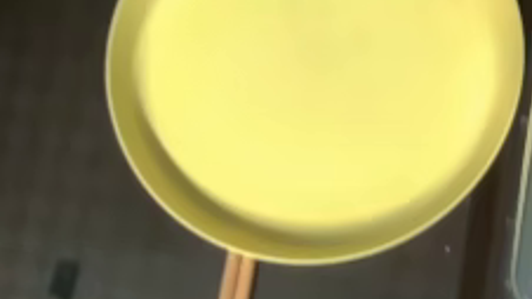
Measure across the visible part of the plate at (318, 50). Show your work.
True size ≈ 18.7 cm
Edge pixels: (107, 62), (521, 62)
Size in pixels = 521 - 107 = 414 px
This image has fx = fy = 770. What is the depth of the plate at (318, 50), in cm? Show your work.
Distance = focal length · true size / size in pixels = 770 · 18.7 / 414 = 34.8 cm
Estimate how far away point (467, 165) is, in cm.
33.6
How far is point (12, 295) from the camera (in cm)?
37.9
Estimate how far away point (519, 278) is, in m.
0.279
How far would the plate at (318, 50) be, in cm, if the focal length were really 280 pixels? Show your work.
Distance = focal length · true size / size in pixels = 280 · 18.7 / 414 = 12.6 cm
